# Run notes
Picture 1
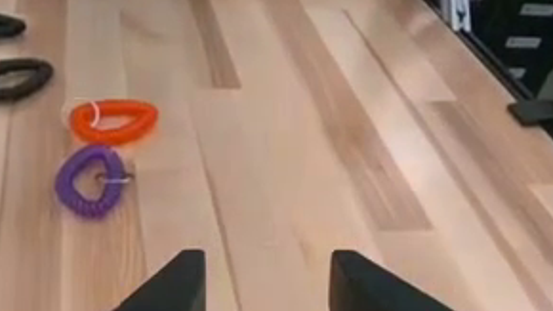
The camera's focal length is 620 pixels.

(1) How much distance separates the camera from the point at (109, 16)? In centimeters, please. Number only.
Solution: 53.5
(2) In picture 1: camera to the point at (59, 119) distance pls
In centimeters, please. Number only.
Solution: 41.2
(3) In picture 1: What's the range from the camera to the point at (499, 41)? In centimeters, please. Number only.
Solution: 77.5
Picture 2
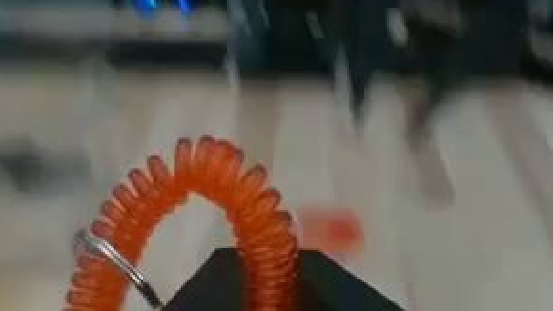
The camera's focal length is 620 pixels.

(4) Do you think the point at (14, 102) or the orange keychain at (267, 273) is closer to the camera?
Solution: orange keychain at (267, 273)
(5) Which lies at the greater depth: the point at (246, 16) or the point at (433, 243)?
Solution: point at (246, 16)
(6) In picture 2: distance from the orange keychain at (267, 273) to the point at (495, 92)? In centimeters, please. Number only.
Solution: 56.4
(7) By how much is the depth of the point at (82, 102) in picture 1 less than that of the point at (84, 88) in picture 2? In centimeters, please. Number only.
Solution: 18.1
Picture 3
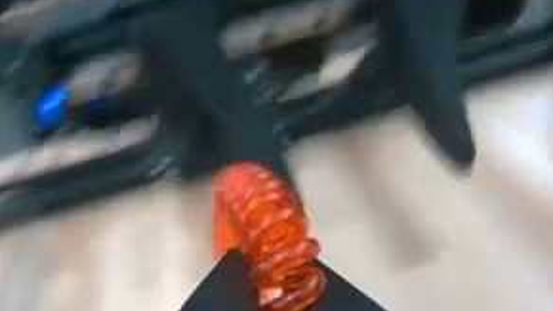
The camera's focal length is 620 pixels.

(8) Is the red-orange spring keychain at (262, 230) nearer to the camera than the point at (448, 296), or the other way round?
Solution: red-orange spring keychain at (262, 230)
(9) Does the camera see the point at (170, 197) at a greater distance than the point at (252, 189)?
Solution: yep
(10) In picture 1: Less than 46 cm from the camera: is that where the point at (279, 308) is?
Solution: yep
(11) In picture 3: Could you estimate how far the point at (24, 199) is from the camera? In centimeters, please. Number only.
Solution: 62.3
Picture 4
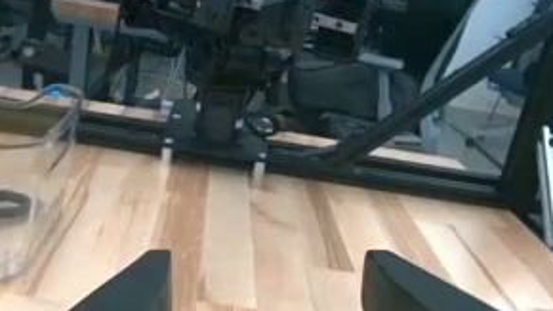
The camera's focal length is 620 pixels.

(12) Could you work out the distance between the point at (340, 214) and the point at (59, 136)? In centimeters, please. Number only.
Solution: 32.5
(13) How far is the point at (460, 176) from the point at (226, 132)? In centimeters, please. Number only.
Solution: 30.5
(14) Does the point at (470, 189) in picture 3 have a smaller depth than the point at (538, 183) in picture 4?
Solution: yep
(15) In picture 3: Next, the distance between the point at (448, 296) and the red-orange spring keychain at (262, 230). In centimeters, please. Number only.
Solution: 32.0
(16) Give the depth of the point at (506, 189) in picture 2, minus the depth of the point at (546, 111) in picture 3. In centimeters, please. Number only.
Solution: -7.7
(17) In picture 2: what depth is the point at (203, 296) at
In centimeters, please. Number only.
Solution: 8.4
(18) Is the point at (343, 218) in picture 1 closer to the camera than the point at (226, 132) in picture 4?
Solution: yep
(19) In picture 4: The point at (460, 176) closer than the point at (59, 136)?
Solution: nope
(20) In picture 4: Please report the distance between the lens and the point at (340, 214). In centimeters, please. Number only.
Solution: 66.0
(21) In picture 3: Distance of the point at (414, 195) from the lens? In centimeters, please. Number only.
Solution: 48.5
